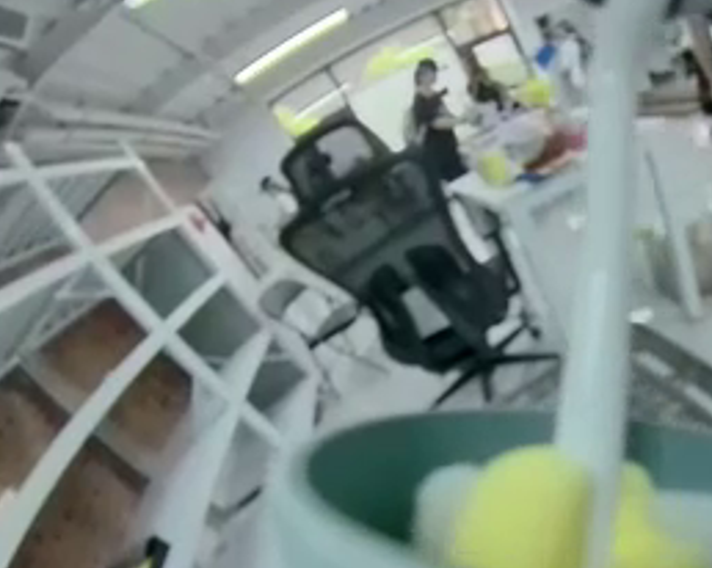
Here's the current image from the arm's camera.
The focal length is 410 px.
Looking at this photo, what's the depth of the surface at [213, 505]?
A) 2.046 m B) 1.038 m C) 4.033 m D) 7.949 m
A
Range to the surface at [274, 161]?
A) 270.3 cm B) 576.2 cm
B
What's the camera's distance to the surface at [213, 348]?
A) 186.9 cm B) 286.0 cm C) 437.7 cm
B
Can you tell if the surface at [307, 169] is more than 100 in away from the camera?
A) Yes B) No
B
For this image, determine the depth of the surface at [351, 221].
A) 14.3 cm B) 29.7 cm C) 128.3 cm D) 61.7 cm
C
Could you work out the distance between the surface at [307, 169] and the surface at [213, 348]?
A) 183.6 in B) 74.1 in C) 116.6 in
B
